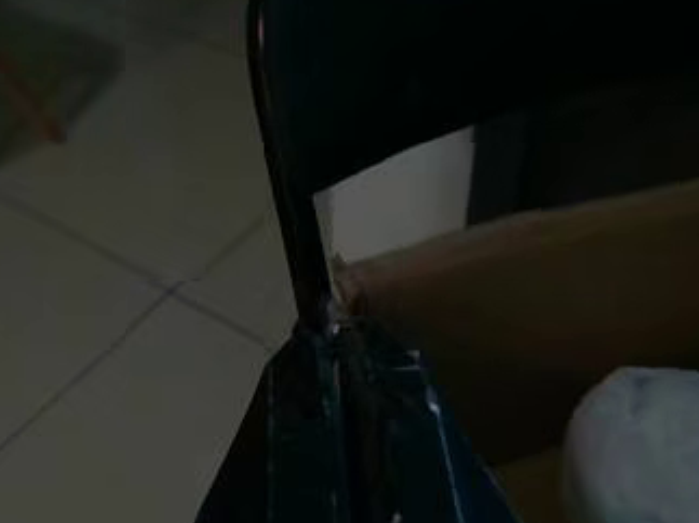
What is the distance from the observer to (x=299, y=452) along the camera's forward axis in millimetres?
79

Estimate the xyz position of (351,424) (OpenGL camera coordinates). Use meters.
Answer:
(0.000, -0.015, -0.084)

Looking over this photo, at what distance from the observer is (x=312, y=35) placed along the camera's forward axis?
45.8 cm

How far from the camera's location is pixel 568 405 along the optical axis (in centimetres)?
50.6

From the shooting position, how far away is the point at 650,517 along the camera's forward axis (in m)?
0.40

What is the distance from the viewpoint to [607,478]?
41.1 centimetres

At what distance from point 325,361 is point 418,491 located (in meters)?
0.02

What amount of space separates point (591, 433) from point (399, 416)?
372mm

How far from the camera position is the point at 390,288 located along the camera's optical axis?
0.40m

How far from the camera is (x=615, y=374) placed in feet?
1.50

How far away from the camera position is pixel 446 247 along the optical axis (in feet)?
1.35

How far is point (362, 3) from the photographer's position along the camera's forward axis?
46.6cm

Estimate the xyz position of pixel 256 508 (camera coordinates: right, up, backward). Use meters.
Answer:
(-0.008, -0.021, -0.074)

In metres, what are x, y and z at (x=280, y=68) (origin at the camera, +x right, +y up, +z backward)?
(-0.036, 0.100, -0.454)
